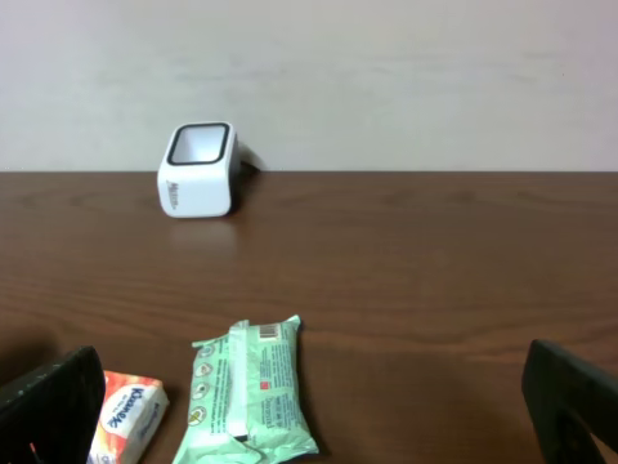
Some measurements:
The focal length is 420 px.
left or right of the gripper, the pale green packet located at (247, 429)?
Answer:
left
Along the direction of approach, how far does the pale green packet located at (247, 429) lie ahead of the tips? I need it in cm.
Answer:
9.5 cm
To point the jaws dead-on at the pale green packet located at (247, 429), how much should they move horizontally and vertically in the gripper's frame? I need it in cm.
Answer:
left 3.4 cm; down 12.9 cm
